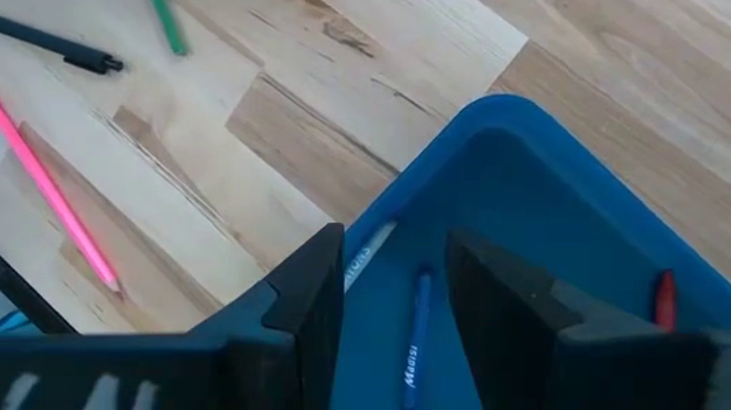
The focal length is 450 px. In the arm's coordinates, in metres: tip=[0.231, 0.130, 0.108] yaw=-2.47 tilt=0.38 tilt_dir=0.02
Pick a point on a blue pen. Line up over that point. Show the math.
Blue pen: pixel (423, 279)
Spot straight below the gripper: (453, 173)
Error right in the picture ≈ -0.013 m
Error up in the picture ≈ -0.055 m
Picture right, in the arm's axes = (cos(yaw), sin(yaw)) = (cos(-2.47), sin(-2.47)) = (-0.783, -0.622)
Picture up, in the arm's axes = (-sin(yaw), cos(yaw)) = (0.622, -0.783)
Move = error right × picture right + error up × picture up = -0.013 × (-0.783, -0.622) + (-0.055) × (0.622, -0.783) = (-0.024, 0.051) m
Goal = tip + move = (0.231, 0.130) + (-0.024, 0.051) = (0.207, 0.181) m
Length of the move = √((-0.024)² + 0.051²) = 0.056 m
Lined up before moving (within 0.02 m)? 0.056 ≥ 0.02, so no
